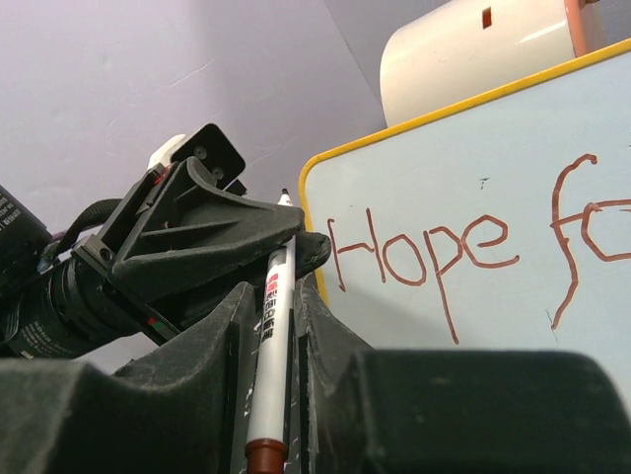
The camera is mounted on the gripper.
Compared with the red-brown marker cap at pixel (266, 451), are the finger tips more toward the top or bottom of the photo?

Top.

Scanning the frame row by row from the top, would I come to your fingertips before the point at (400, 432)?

Yes.

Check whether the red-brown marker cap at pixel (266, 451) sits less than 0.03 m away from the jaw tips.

No.

